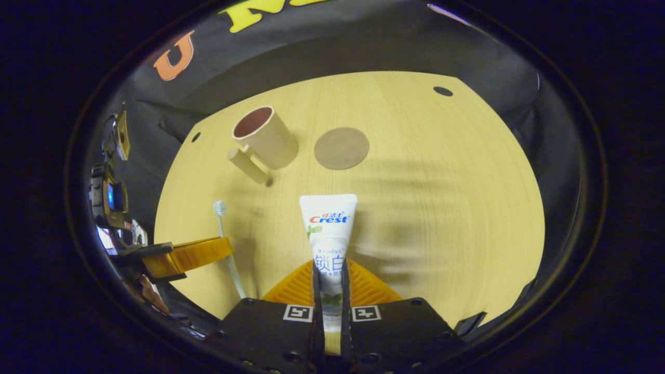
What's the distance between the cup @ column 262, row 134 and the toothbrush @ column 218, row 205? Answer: 118 mm.
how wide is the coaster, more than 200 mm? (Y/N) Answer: N.
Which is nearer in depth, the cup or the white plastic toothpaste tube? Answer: The white plastic toothpaste tube.
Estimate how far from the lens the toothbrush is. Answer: 162 mm.
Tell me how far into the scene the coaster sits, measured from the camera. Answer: 267 mm.
